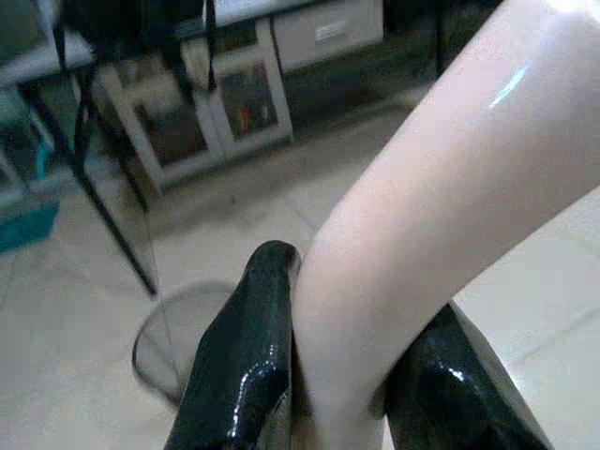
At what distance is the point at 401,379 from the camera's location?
0.206 ft

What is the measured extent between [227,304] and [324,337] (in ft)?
0.056

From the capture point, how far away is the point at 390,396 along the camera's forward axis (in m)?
0.068

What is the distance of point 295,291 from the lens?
0.068 meters

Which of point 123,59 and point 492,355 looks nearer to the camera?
point 492,355

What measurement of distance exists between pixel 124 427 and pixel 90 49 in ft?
2.730

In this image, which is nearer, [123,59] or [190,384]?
[190,384]

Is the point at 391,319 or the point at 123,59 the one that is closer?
the point at 391,319

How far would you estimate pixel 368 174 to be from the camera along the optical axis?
0.204 ft

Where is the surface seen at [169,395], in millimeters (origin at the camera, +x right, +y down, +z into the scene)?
(-235, 315, 693)

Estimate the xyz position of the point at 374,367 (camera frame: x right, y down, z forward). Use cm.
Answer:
(1.3, 2.4, 6.3)

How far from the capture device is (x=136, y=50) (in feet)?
2.635

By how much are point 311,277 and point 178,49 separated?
0.844m

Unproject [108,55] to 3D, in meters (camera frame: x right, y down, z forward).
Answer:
(-0.403, -0.353, 0.808)

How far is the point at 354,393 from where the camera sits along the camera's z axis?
0.214 ft

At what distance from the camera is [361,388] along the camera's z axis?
0.065m

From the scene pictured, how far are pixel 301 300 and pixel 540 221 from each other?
0.041 metres

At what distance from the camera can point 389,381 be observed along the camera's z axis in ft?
0.218

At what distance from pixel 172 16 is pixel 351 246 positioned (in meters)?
0.918

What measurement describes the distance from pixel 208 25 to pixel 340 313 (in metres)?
0.912

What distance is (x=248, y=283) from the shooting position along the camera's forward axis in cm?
6.6
